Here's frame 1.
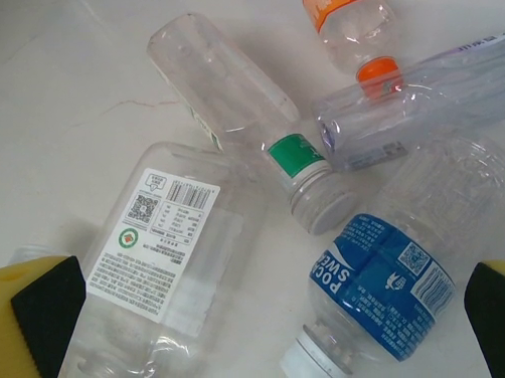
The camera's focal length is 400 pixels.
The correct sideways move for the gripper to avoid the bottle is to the left.
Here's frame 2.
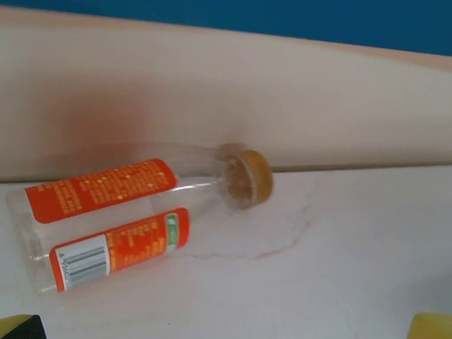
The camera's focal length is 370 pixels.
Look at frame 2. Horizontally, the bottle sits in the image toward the left.
